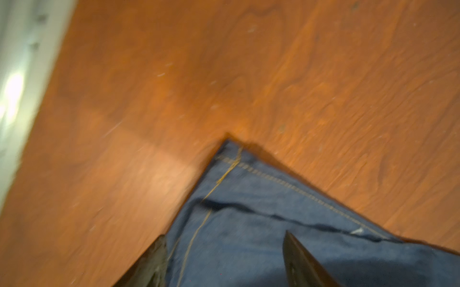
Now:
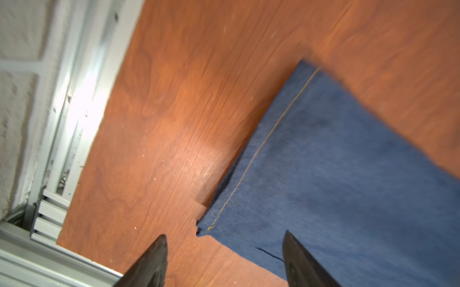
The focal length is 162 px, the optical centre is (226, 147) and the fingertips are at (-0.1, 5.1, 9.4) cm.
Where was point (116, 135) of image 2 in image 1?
[37, 186]
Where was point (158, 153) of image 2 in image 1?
[94, 202]
